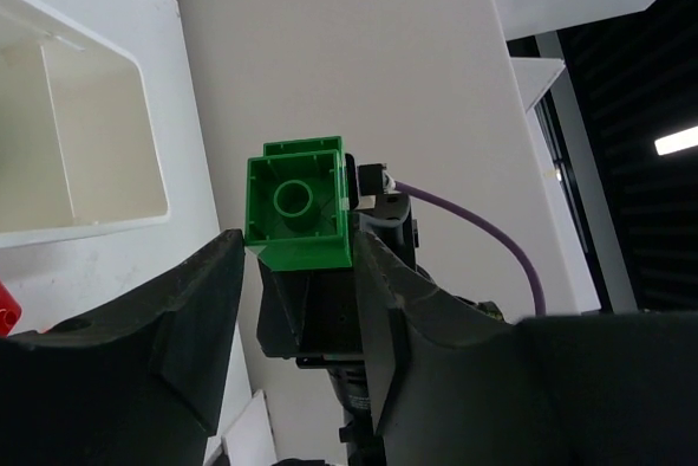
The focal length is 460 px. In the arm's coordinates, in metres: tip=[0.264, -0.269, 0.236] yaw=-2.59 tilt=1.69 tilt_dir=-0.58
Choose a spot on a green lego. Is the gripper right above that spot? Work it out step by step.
Green lego: at (298, 191)
Spot straight below the gripper: left of the image
Gap right in the image ≈ -0.011 m, after correcting for the viewing angle (in raw pixels, the point is right of the landing spot)
Gap up in the image ≈ 0.013 m
Image right, in the arm's axes = (cos(yaw), sin(yaw)) = (cos(-2.59), sin(-2.59)) = (-0.852, -0.524)
Image up, in the arm's axes = (-sin(yaw), cos(yaw)) = (0.524, -0.852)
Move = gap right × image right + gap up × image up = -0.011 × (-0.852, -0.524) + 0.013 × (0.524, -0.852) = (0.016, -0.005) m
Goal = tip + move = (0.264, -0.269) + (0.016, -0.005) = (0.280, -0.274) m
Length of the move = √(0.016² + (-0.005)²) = 0.017 m
Lined up (within 0.02 m)? 0.017 < 0.02, so yes
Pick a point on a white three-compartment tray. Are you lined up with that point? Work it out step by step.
White three-compartment tray: at (40, 64)
Spot straight below the gripper: left of the image
Gap right in the image ≈ -0.074 m, after correcting for the viewing angle (in raw pixels, the point is right of the landing spot)
Gap up in the image ≈ 0.182 m
Image right, in the arm's axes = (cos(yaw), sin(yaw)) = (cos(-2.59), sin(-2.59)) = (-0.852, -0.524)
Image up, in the arm's axes = (-sin(yaw), cos(yaw)) = (0.524, -0.852)
Move = gap right × image right + gap up × image up = -0.074 × (-0.852, -0.524) + 0.182 × (0.524, -0.852) = (0.158, -0.116) m
Goal = tip + move = (0.264, -0.269) + (0.158, -0.116) = (0.422, -0.385) m
Length of the move = √(0.158² + (-0.116)²) = 0.196 m
Lined up (within 0.02 m)? 0.196 ≥ 0.02, so no
